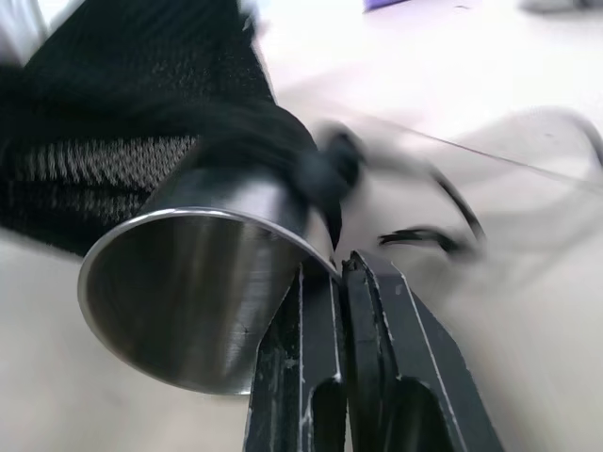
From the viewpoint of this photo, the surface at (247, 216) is 7.4 centimeters away.
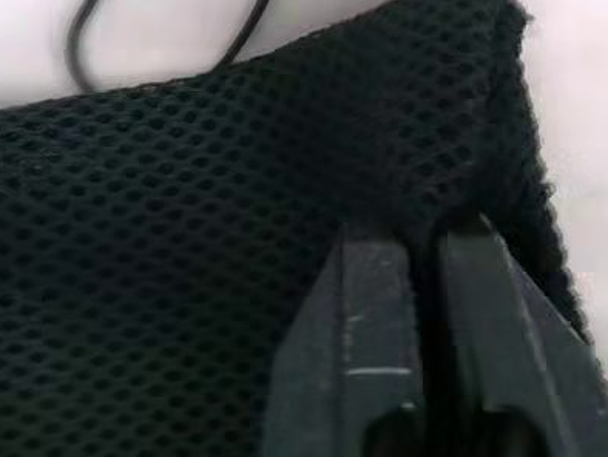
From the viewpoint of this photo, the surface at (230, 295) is 10.0 centimeters away.
